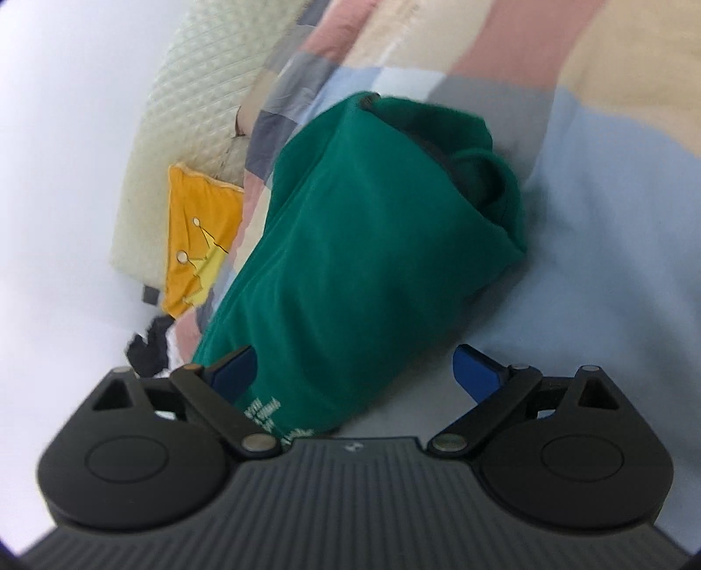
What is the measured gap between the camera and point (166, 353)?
1301 millimetres

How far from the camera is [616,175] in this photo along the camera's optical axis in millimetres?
117

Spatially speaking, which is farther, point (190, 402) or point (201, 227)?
point (201, 227)

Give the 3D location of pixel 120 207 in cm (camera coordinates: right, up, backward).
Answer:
(-96.3, 26.5, -104.2)

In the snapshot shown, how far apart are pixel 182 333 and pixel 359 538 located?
3.906ft

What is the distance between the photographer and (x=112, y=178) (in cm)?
101.0

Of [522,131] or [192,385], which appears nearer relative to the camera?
[192,385]

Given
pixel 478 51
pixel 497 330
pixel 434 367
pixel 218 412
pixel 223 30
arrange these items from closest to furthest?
pixel 218 412 → pixel 497 330 → pixel 434 367 → pixel 478 51 → pixel 223 30

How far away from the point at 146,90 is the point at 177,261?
67.6 cm

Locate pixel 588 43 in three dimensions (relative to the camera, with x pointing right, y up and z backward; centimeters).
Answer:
(15.8, 15.6, -13.5)

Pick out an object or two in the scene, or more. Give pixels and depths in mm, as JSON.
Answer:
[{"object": "bedspread", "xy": [613, 263], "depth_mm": 113}]

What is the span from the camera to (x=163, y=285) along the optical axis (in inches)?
49.80

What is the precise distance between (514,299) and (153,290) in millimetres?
1659

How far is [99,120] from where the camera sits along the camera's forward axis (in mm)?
858

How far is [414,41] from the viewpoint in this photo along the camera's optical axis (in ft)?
1.269

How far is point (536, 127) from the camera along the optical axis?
17.0cm

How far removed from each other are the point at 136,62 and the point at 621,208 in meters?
1.367

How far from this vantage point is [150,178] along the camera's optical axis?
100.7 cm
